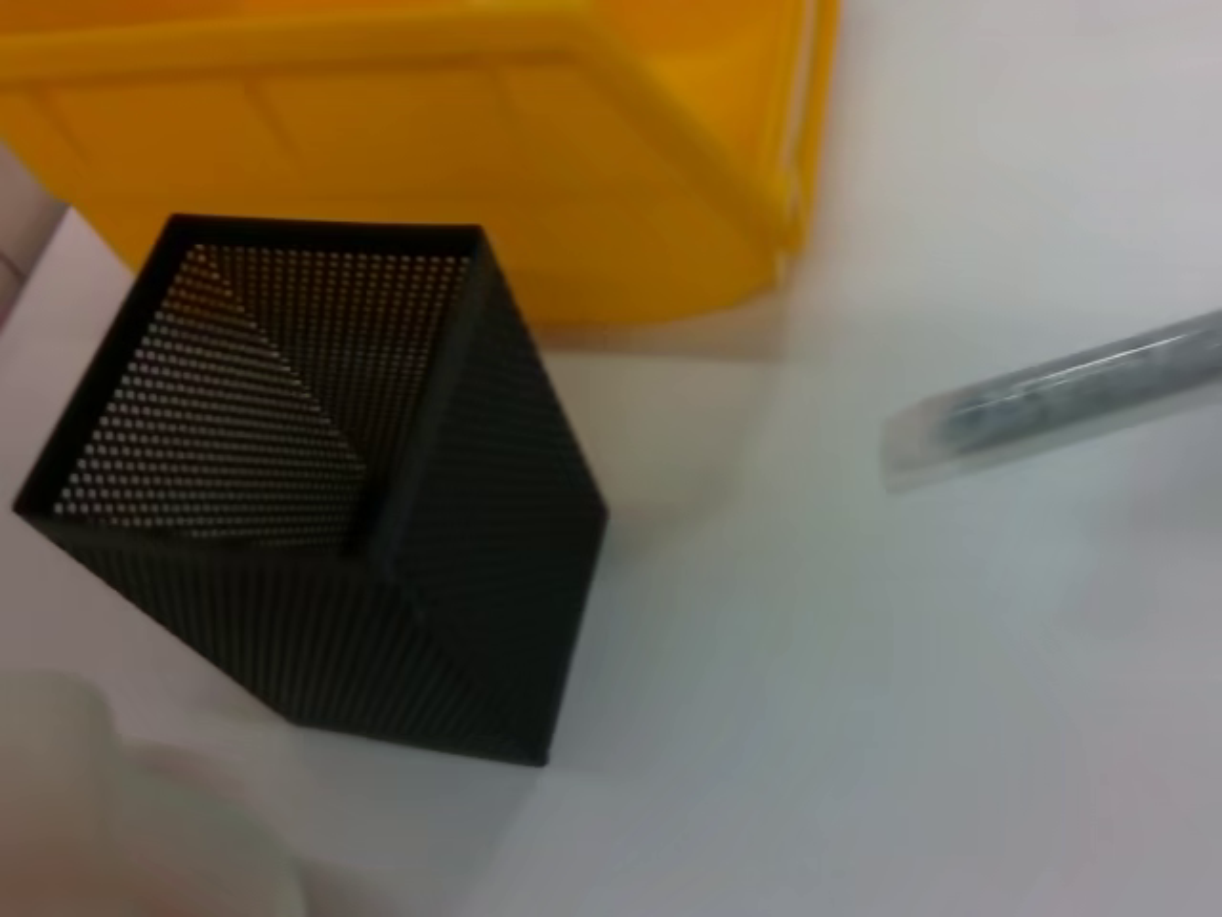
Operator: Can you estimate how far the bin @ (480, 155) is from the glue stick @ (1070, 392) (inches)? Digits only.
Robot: 6.1
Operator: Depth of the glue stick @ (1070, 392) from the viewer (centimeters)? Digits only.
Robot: 28.9
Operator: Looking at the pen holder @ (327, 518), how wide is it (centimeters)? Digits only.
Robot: 12.9
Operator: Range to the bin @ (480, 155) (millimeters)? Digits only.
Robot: 285
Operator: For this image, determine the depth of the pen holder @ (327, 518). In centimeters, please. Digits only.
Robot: 30.0
